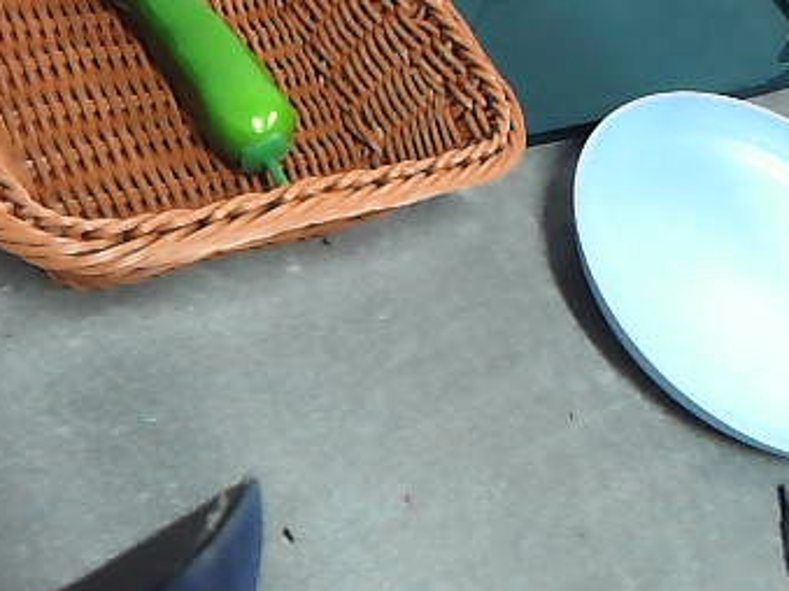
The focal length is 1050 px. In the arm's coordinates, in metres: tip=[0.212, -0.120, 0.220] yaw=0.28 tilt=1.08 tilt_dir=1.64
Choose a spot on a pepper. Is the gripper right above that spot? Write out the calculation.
Pepper: at (150, 15)
Where the gripper would land: below the picture
Error right in the picture ≈ -0.087 m
Error up in the picture ≈ 0.265 m
Picture right, in the arm's axes = (cos(yaw), sin(yaw)) = (cos(0.28), sin(0.28)) = (0.961, 0.276)
Picture up, in the arm's axes = (-sin(yaw), cos(yaw)) = (-0.276, 0.961)
Move = error right * picture right + error up * picture up = -0.087 * (0.961, 0.276) + 0.265 * (-0.276, 0.961) = (-0.157, 0.231) m
Goal = tip + move = (0.212, -0.120) + (-0.157, 0.231) = (0.055, 0.111) m
Distance to move = sqrt((-0.157)^2 + 0.231^2) = 0.279 m
Lined up (within 0.02 m)? 0.279 >= 0.02, so no
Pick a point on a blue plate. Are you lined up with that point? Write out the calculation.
Blue plate: at (764, 273)
Where the gripper would land: below the picture
Error right in the picture ≈ 0.196 m
Error up in the picture ≈ 0.258 m
Picture right, in the arm's axes = (cos(yaw), sin(yaw)) = (cos(0.28), sin(0.28)) = (0.961, 0.276)
Picture up, in the arm's axes = (-sin(yaw), cos(yaw)) = (-0.276, 0.961)
Move = error right * picture right + error up * picture up = 0.196 * (0.961, 0.276) + 0.258 * (-0.276, 0.961) = (0.117, 0.302) m
Goal = tip + move = (0.212, -0.120) + (0.117, 0.302) = (0.329, 0.182) m
Distance to move = sqrt(0.117^2 + 0.302^2) = 0.324 m
Lined up (within 0.02 m)? 0.324 >= 0.02, so no
